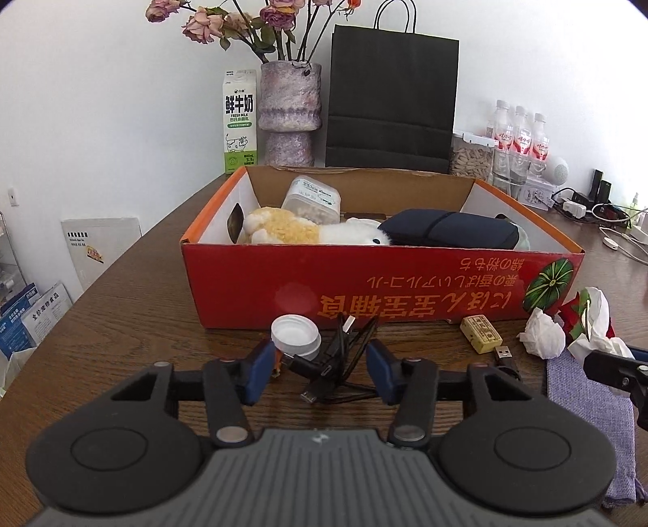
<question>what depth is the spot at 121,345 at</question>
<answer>About 19 centimeters</answer>
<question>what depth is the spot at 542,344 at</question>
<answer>About 18 centimeters</answer>
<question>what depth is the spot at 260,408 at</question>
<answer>About 16 centimeters</answer>
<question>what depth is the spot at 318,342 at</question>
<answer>About 19 centimeters</answer>
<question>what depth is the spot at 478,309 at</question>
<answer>About 22 centimeters</answer>
